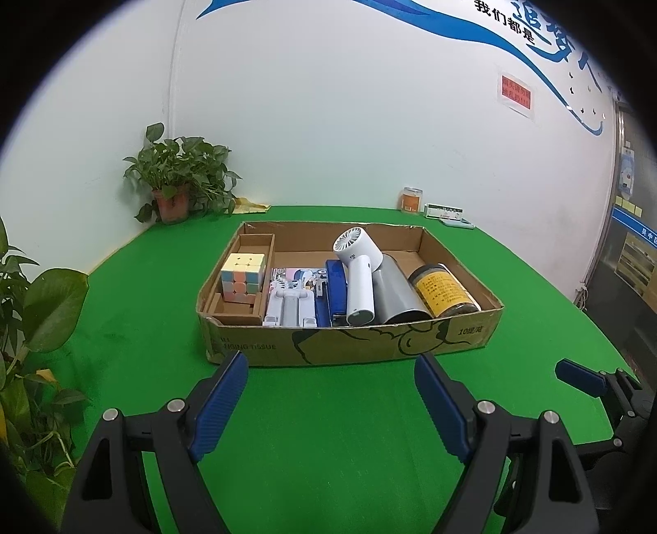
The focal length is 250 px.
Relative to the camera, the potted plant located at 177,185 sits at a depth of 720 mm.
Relative to the camera, the spot at 409,261 sits at a depth of 568 mm.
Relative to the camera, the blue stapler located at 337,290 sits at a depth of 322 mm.
Relative to the camera, the shallow cardboard box located at 353,343 sits at a depth of 290 mm.
Relative to the camera, the yellow-labelled jar located at 444,290 sits at a depth of 323 mm.
Relative to the camera, the white handheld fan located at 358,267 sits at a depth of 326 mm.
The camera depth at the pale folding stand located at 290,308 is 318 mm.
In the comparison between the flat packet located at 446,212 and the pastel puzzle cube located at 241,277, the closer to the camera is the pastel puzzle cube.
